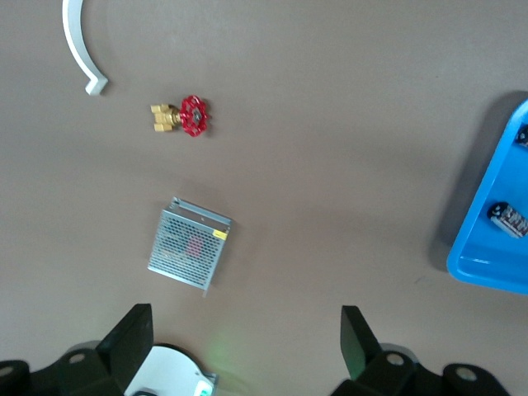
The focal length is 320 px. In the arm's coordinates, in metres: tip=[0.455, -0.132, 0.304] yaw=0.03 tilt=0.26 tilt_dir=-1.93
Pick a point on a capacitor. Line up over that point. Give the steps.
Capacitor: pixel (503, 214)
Going straight down, the gripper lands at: (281, 173)
Offset right in the image ≈ 0.292 m
Offset up in the image ≈ -0.047 m
Image right, in the arm's axes = (cos(yaw), sin(yaw)) = (cos(0.03), sin(0.03)) = (1.000, 0.030)
Image up, in the arm's axes = (-sin(yaw), cos(yaw)) = (-0.030, 1.000)
Move = offset right × image right + offset up × image up = 0.292 × (1.000, 0.030) + (-0.047) × (-0.030, 1.000) = (0.293, -0.038) m
Goal = tip + move = (0.455, -0.132) + (0.293, -0.038) = (0.748, -0.170) m
Length of the move = √(0.293² + (-0.038)²) = 0.295 m
Already lined up (within 0.02 m)? 0.295 ≥ 0.02, so no
